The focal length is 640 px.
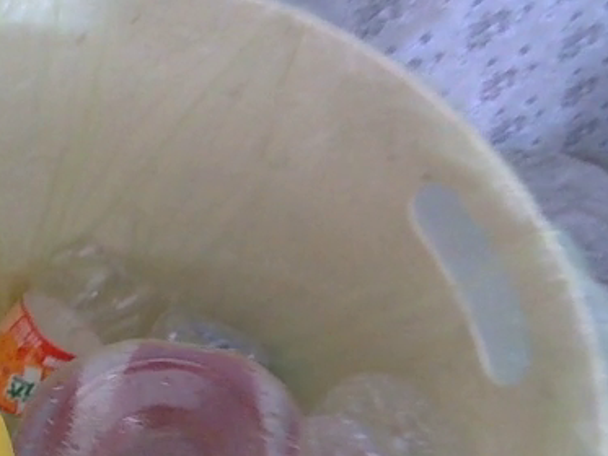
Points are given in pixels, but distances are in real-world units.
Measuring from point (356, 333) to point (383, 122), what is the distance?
0.111 m

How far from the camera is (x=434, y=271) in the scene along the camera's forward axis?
0.903 ft

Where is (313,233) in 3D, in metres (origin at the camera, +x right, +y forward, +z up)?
(0.005, 0.323, -0.003)

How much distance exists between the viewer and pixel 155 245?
14.61 inches

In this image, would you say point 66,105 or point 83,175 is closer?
point 66,105

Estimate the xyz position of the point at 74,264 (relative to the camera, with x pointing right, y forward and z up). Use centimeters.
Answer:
(-13.2, 37.0, -2.1)

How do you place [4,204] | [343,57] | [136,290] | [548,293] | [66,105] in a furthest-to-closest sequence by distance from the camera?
[136,290], [4,204], [66,105], [343,57], [548,293]

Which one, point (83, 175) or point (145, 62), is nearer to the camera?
point (145, 62)

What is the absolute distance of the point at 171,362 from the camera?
168 millimetres

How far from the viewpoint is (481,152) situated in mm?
247

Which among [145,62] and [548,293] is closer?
[548,293]

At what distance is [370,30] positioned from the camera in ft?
1.766

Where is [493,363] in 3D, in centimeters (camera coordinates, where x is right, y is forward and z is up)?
(7.3, 24.6, -5.2)

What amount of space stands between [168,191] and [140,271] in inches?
2.66

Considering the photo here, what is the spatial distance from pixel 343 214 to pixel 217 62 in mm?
91

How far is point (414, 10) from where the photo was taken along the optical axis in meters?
0.533

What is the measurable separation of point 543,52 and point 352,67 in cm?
43.1

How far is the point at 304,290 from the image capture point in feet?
1.129

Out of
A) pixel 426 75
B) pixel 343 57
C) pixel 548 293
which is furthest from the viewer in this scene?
pixel 426 75

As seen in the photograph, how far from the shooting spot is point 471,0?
1.772 feet

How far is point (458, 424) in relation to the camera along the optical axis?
0.822 feet

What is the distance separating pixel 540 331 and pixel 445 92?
452 mm

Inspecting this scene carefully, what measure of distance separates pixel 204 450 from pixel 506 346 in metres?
0.132
